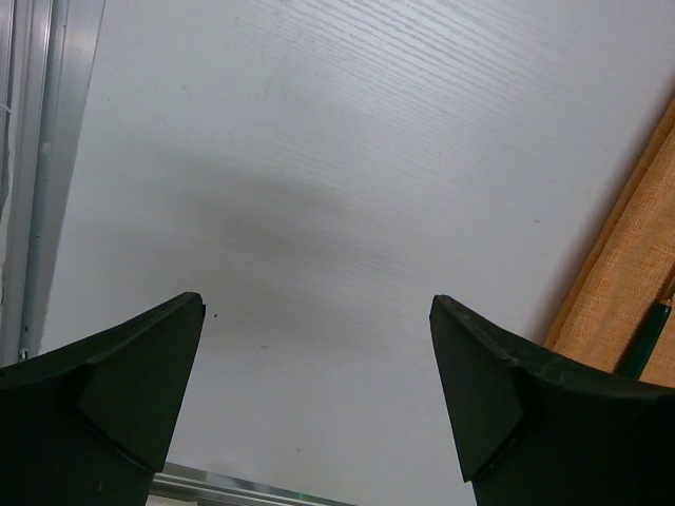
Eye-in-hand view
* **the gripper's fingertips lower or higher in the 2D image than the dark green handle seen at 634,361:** higher
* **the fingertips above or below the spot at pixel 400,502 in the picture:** above
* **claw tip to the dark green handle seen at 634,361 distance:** 30.6cm
